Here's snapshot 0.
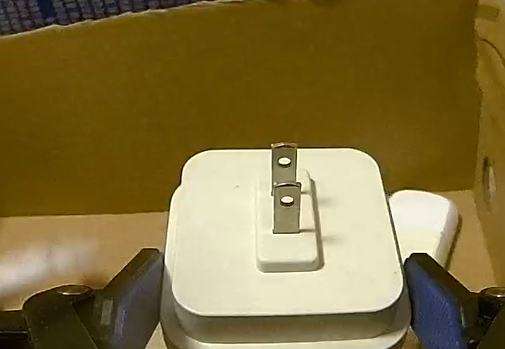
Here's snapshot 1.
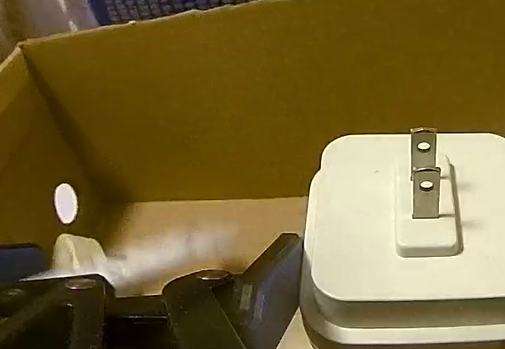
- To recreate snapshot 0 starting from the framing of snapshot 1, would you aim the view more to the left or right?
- Right.
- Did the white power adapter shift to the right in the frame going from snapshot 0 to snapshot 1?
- Yes.
